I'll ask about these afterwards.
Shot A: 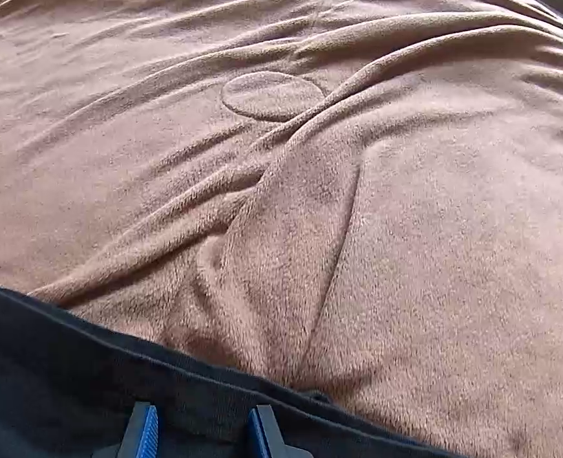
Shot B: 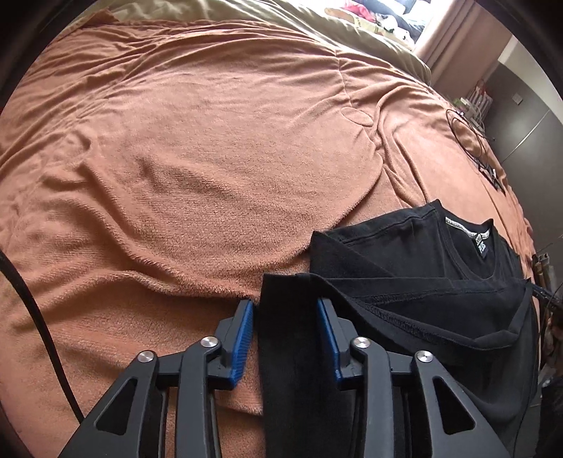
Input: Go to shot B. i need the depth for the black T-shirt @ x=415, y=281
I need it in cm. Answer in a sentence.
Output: Looking through the camera, the black T-shirt @ x=415, y=281 is about 14.0 cm away.
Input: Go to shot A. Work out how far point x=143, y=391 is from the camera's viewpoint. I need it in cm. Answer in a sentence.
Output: Measured from the camera, point x=143, y=391 is 9.8 cm away.
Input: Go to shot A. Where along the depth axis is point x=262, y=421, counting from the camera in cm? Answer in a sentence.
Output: Looking through the camera, point x=262, y=421 is about 8.9 cm away.
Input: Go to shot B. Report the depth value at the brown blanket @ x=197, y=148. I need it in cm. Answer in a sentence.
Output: Relative to the camera, the brown blanket @ x=197, y=148 sits at a depth of 16.1 cm.
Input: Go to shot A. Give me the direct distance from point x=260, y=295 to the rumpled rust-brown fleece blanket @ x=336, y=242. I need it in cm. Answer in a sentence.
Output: The distance of point x=260, y=295 from the rumpled rust-brown fleece blanket @ x=336, y=242 is about 3.2 cm.
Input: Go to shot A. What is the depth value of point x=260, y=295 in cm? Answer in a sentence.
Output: The camera is separated from point x=260, y=295 by 13.1 cm.
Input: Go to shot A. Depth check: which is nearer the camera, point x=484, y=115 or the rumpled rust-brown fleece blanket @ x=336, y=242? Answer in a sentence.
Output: Looking at point x=484, y=115 and the rumpled rust-brown fleece blanket @ x=336, y=242, the camera sits closer to the rumpled rust-brown fleece blanket @ x=336, y=242.
